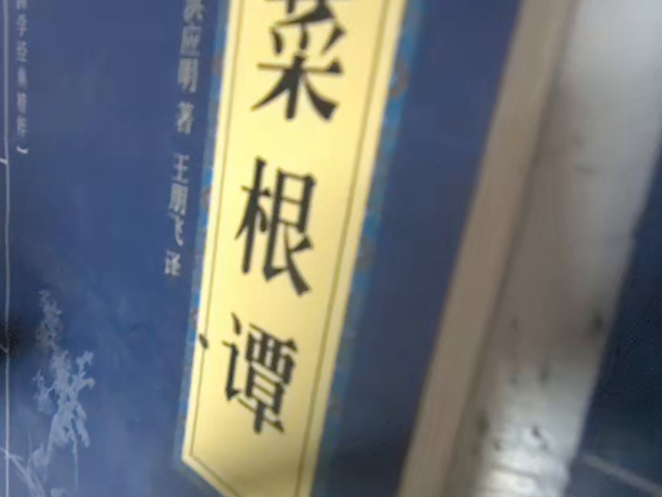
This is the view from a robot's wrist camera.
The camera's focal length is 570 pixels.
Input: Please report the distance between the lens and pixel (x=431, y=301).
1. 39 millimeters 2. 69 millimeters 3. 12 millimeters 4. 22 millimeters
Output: 2
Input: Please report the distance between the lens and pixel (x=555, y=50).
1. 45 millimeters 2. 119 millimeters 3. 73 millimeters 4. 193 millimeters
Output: 3
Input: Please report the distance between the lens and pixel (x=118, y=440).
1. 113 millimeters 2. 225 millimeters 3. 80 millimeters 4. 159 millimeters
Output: 1
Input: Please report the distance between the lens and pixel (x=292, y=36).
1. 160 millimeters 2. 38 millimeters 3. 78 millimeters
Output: 3
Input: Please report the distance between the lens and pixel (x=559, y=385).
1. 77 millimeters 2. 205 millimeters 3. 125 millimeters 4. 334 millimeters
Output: 1
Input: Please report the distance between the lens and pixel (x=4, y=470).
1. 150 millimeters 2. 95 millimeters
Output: 1
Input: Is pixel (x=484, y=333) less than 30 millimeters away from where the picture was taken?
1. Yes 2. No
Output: 2
